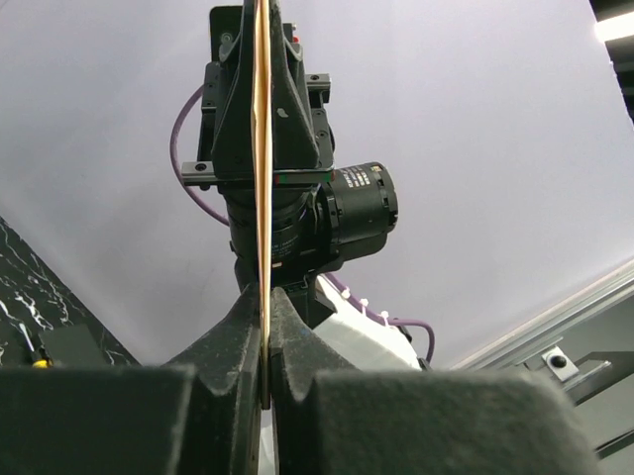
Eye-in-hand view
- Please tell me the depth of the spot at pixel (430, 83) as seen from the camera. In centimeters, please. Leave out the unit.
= 72.2
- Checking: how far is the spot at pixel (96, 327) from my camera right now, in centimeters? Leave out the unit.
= 74.5
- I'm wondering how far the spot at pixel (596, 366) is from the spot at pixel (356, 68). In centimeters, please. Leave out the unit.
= 67.0
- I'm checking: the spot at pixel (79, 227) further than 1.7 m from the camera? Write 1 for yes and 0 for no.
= 0
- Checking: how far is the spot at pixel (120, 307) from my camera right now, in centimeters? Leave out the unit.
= 79.7
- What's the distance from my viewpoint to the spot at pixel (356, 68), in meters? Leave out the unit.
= 0.705
